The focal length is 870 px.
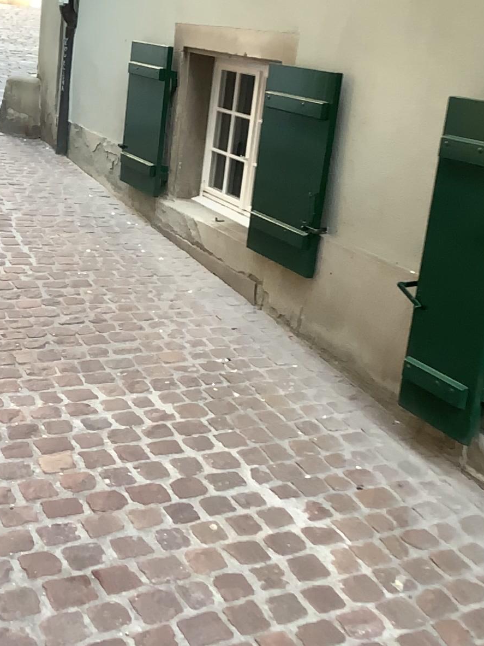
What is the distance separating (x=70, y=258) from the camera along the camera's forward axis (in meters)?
4.25

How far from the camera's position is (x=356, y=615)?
6.83 feet

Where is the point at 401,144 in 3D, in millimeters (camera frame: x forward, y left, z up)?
(3060, -571, 640)

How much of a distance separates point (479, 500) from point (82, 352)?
4.89 ft

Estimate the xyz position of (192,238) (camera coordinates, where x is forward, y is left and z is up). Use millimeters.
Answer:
(4548, 256, 443)

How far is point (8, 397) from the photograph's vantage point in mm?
2825

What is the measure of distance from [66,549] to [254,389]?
3.82 feet

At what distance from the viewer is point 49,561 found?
2.09 m

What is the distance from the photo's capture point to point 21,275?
155 inches

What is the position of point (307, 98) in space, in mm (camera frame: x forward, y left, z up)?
(3431, -261, 897)

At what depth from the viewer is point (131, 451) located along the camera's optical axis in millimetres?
2632

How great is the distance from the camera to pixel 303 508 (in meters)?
2.48

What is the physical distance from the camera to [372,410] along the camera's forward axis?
123 inches

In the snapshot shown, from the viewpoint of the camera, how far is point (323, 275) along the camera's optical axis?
3511 millimetres

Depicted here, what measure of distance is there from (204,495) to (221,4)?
278 cm

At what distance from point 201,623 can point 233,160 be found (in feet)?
9.89
